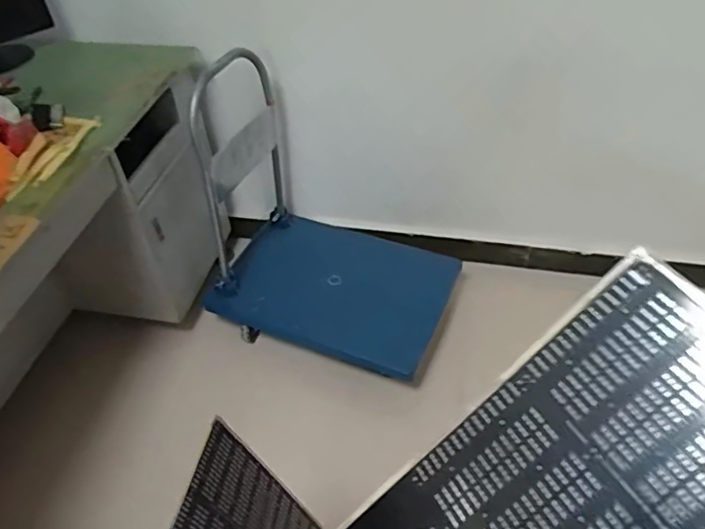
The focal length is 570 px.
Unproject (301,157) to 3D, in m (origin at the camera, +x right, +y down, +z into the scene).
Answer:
(-0.139, -0.290, 1.534)

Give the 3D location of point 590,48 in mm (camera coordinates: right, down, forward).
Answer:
(619, -561, 1471)

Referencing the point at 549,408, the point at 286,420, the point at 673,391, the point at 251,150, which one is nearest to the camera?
the point at 673,391

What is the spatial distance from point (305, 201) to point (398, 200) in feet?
0.905

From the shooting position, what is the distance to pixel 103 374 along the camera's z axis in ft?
5.108

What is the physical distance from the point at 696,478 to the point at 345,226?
1488 millimetres

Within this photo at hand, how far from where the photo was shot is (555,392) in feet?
1.132

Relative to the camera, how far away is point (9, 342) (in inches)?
54.87

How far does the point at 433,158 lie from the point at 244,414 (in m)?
0.883

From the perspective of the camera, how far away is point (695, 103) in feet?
5.227

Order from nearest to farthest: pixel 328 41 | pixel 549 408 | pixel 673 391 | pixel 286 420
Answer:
pixel 673 391 < pixel 549 408 < pixel 328 41 < pixel 286 420

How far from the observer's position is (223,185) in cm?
140.4

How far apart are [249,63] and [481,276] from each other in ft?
2.941

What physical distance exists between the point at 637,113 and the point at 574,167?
220mm

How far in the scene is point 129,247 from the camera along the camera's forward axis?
1.304 m

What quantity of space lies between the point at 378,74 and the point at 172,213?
59.5cm

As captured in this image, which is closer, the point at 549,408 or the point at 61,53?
the point at 549,408

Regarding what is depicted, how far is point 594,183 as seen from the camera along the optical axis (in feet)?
5.734

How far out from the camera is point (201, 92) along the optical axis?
1266mm

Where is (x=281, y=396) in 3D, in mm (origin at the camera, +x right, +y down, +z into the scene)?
(-197, 366, 1569)

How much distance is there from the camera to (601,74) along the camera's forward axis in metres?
1.525

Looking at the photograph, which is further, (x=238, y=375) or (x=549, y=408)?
(x=238, y=375)

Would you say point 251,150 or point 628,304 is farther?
point 251,150
